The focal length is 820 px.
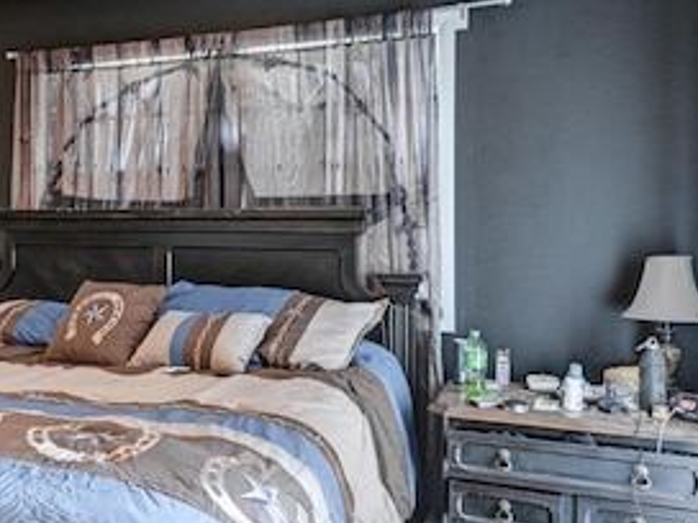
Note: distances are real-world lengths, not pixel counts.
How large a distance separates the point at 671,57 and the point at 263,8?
163cm

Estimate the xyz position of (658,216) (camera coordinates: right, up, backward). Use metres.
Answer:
(1.07, 0.16, -3.25)

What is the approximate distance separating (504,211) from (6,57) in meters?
2.61

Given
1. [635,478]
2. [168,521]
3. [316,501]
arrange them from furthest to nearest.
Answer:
[635,478] → [316,501] → [168,521]

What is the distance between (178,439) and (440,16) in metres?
2.17

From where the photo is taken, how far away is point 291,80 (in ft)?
11.8

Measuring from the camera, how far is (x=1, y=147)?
411 cm

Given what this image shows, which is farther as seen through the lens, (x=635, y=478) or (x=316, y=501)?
(x=635, y=478)

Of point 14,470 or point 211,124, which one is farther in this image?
point 211,124

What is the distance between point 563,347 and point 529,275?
295 millimetres

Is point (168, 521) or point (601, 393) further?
point (601, 393)

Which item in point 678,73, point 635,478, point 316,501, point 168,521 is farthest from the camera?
point 678,73

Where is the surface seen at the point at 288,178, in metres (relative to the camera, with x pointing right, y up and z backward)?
(-0.28, 0.36, -3.59)

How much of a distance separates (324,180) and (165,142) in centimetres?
79

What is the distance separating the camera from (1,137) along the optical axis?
4107mm

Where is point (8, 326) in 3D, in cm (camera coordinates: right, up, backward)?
(-144, -28, -327)

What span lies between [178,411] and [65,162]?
2134 millimetres

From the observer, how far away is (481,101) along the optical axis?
11.2 feet

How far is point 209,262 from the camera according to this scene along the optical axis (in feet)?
11.6

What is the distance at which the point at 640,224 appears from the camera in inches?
129

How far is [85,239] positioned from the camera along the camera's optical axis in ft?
12.0

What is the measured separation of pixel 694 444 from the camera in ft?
8.65

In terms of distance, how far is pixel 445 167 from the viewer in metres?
3.43
